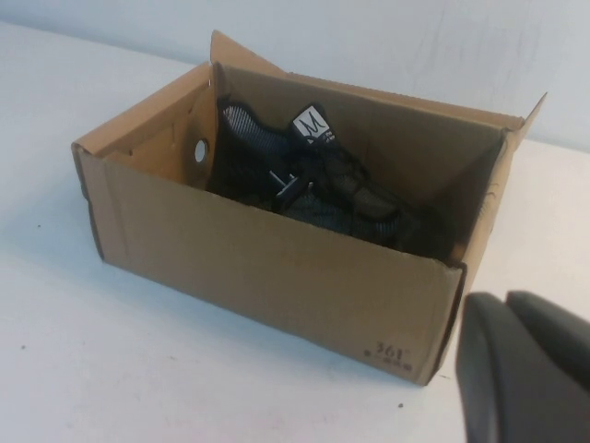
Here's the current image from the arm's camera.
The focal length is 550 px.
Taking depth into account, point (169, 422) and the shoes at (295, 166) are 255 millimetres apart.
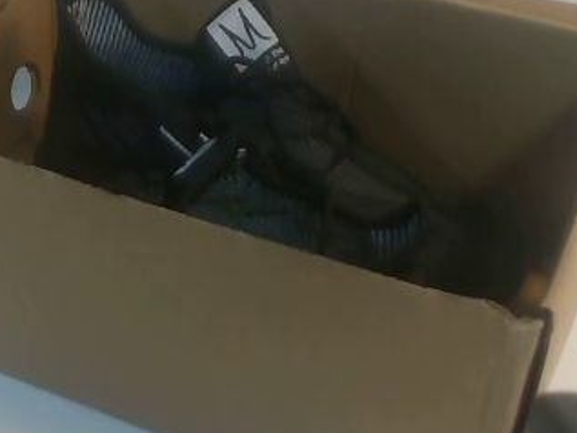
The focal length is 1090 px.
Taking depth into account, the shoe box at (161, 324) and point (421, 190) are 165 millimetres apart.
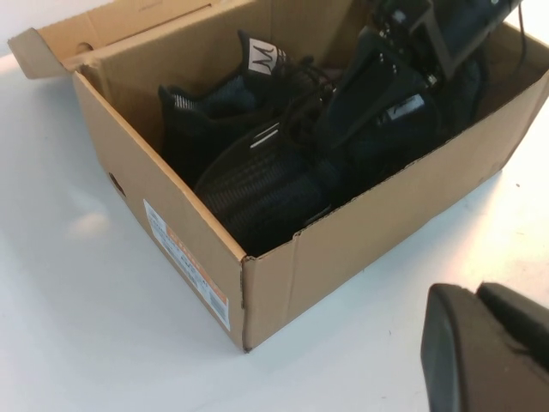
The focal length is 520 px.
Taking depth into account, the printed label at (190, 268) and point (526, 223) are 301 millimetres apart.
